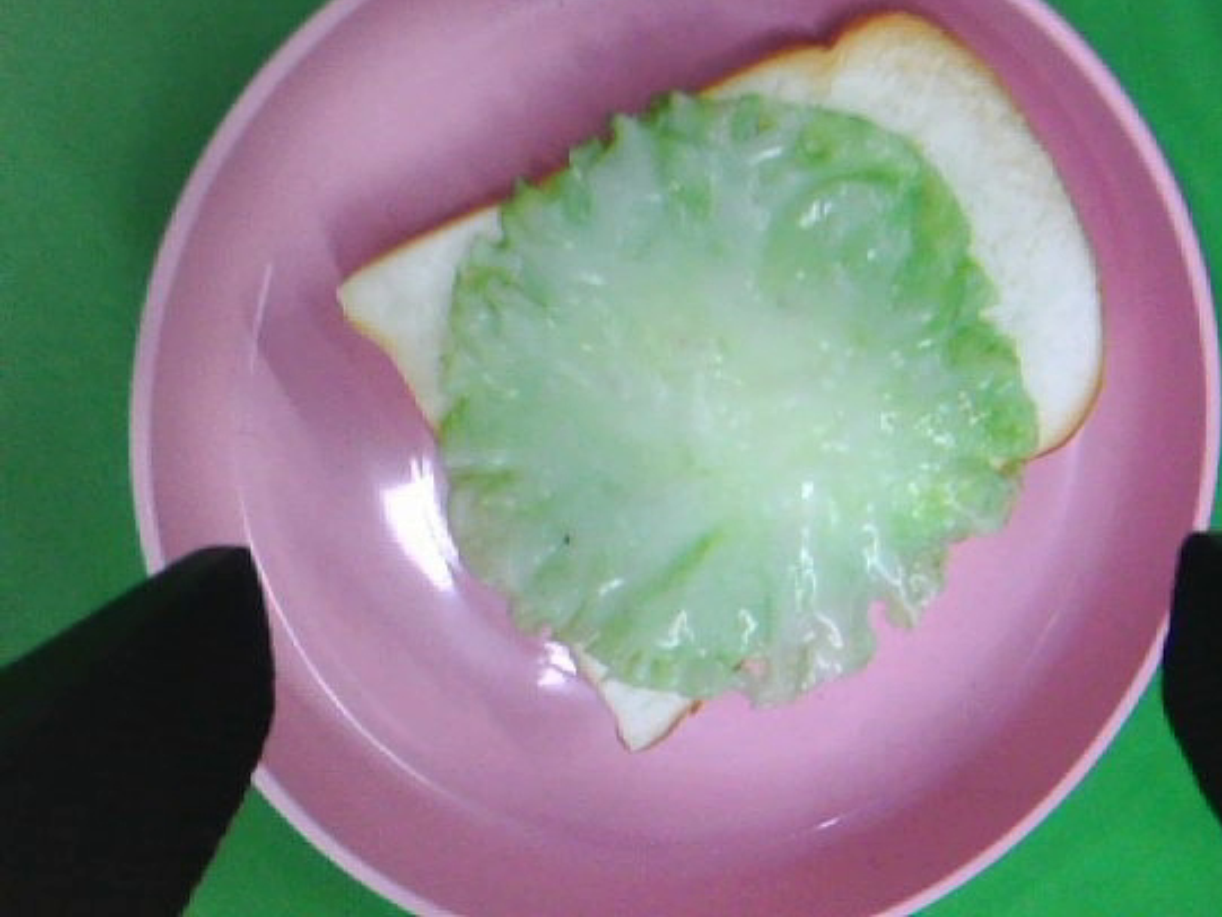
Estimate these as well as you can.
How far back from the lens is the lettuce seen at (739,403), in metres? That's 0.21 metres.
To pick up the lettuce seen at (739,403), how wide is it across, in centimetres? 11 centimetres
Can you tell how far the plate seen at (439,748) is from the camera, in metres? About 0.23 metres from the camera.
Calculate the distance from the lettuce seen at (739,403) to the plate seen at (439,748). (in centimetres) They're about 10 centimetres apart.
